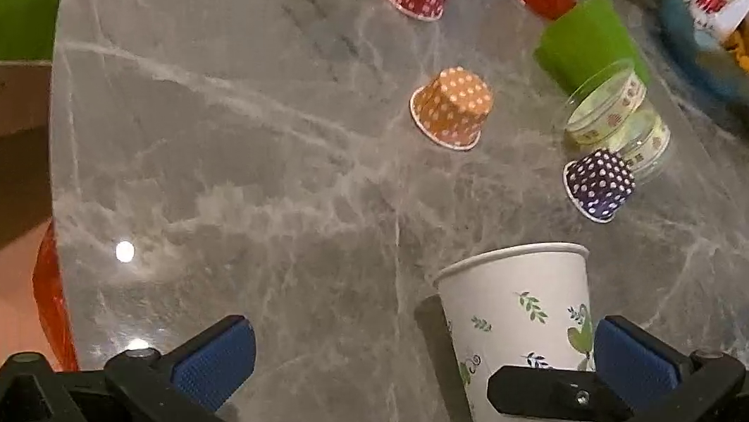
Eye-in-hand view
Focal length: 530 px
**Question:** Find the true width of the orange dotted cup at (x=452, y=105). [cm] Answer in JSON.
**Answer:** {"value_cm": 4.8}

**Question:** Depth of the orange dotted cup at (x=452, y=105) from the viewer, in cm? Answer in JSON.
**Answer:** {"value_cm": 29.5}

